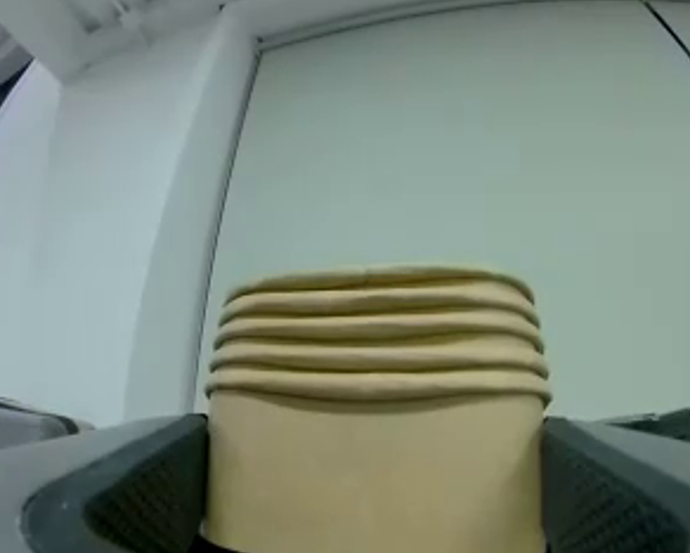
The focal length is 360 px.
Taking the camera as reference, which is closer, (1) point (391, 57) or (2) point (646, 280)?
(2) point (646, 280)

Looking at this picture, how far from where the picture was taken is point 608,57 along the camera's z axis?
3.093 feet

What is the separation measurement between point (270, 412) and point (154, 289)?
0.963m

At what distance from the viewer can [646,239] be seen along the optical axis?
739 millimetres

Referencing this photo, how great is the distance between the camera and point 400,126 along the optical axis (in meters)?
1.082

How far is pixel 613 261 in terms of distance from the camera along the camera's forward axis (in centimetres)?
75.3

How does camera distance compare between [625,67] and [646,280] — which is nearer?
[646,280]

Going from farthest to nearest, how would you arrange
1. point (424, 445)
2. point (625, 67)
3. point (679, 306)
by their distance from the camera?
point (625, 67)
point (679, 306)
point (424, 445)

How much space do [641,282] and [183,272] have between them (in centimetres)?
123.2

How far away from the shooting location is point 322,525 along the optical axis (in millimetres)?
70

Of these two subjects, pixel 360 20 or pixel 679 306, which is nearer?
pixel 679 306

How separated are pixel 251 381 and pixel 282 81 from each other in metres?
1.524

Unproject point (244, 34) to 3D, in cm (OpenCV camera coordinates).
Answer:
(-47.3, -108.4, 138.9)

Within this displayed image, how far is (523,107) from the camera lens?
975 mm

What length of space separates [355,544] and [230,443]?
3.6 cm

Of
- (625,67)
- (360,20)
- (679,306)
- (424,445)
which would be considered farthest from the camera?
(360,20)

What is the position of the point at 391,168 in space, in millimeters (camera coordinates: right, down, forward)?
(137, -323, 1035)

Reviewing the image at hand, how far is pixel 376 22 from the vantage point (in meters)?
1.321

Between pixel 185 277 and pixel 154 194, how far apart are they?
0.268 m

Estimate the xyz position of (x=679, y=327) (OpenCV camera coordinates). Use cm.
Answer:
(79.0, 14.0, 65.2)

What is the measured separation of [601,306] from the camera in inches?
28.82

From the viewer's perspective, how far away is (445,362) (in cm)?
7.4

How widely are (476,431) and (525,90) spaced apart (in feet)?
4.116
